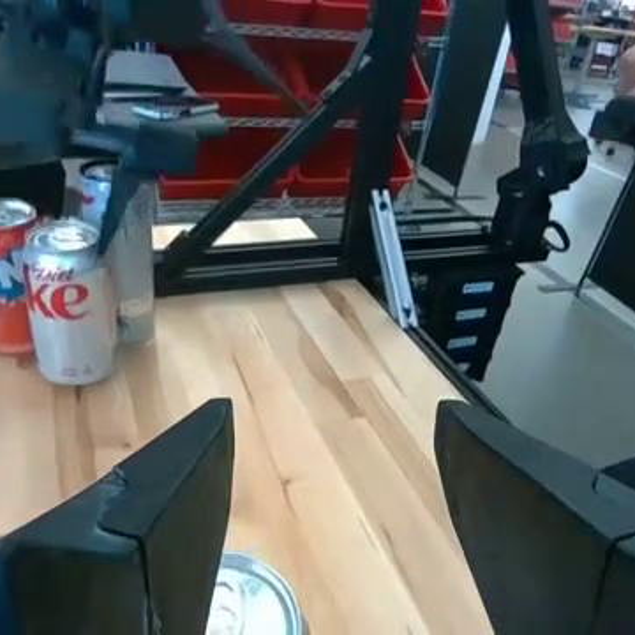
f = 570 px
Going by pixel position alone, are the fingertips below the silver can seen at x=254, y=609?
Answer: No
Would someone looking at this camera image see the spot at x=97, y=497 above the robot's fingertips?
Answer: No
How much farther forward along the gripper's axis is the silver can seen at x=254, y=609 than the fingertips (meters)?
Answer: 0.052 m
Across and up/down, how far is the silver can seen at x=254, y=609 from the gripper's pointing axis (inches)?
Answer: Left 0.8 in, down 4.0 in
